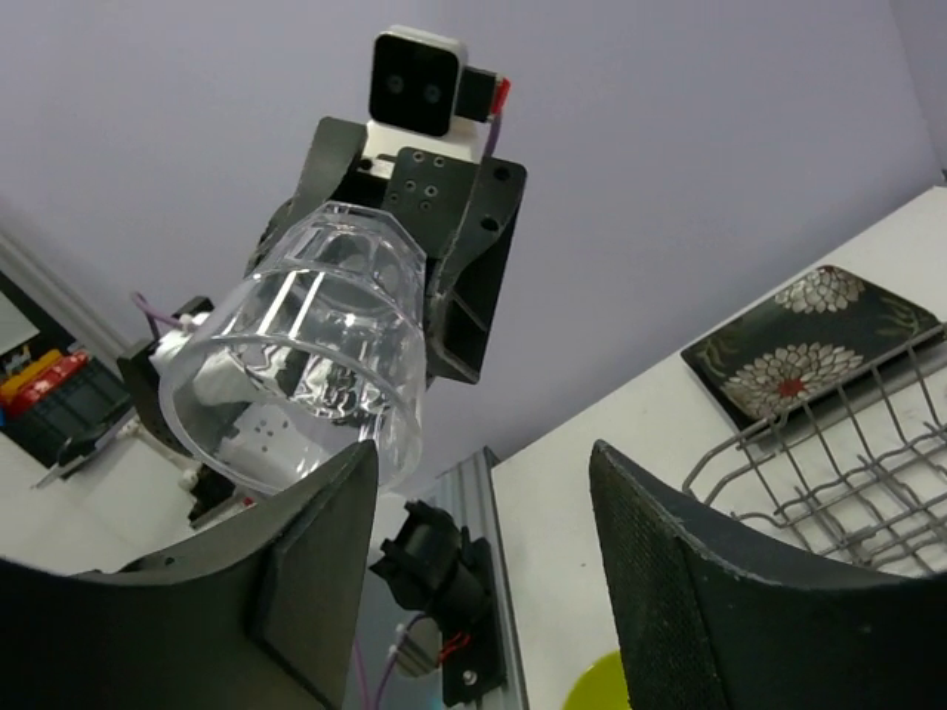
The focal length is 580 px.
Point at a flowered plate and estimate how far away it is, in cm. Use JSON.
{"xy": [830, 321], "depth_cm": 63.4}
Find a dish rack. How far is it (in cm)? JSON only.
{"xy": [839, 477], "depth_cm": 50.0}
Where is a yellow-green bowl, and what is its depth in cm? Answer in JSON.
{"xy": [600, 688], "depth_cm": 43.2}
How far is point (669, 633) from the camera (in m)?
0.089
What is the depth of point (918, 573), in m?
0.408
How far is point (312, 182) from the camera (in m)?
0.241
